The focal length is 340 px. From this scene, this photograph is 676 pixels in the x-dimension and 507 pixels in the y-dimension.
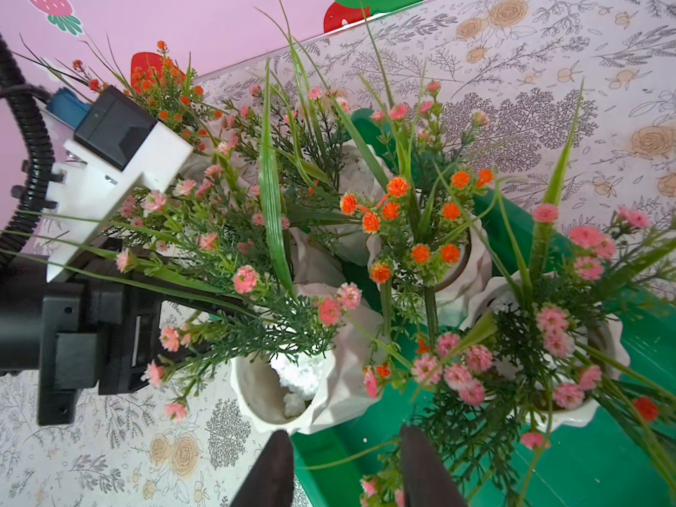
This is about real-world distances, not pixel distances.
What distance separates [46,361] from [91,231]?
0.056 meters

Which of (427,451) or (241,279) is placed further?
(241,279)

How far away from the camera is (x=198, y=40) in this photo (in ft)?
1.876

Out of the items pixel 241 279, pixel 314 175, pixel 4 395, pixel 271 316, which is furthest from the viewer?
pixel 4 395

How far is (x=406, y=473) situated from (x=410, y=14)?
495 mm

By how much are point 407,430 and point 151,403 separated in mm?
428

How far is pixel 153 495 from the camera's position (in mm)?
375

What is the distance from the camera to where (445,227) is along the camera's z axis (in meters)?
0.171

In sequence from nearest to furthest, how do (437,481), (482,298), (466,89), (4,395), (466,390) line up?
(437,481)
(466,390)
(482,298)
(466,89)
(4,395)

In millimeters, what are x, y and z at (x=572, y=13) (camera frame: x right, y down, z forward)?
(239, -228, 344)

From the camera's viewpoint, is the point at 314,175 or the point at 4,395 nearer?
the point at 314,175

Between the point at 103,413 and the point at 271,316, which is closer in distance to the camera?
the point at 271,316

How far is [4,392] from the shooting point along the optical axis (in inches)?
22.08

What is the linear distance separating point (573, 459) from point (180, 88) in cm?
45.6

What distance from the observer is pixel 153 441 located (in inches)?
15.69

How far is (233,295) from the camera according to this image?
185 mm

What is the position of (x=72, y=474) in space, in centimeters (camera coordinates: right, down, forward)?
(-33.9, 26.5, 43.8)

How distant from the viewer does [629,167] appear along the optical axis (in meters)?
0.278

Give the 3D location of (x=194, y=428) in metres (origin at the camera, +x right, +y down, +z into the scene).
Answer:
(-0.160, 0.182, 0.380)

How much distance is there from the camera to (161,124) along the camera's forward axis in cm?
16.7

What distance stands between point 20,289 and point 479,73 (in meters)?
0.415

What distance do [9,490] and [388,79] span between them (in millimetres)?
733

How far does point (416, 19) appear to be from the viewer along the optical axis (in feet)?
1.418
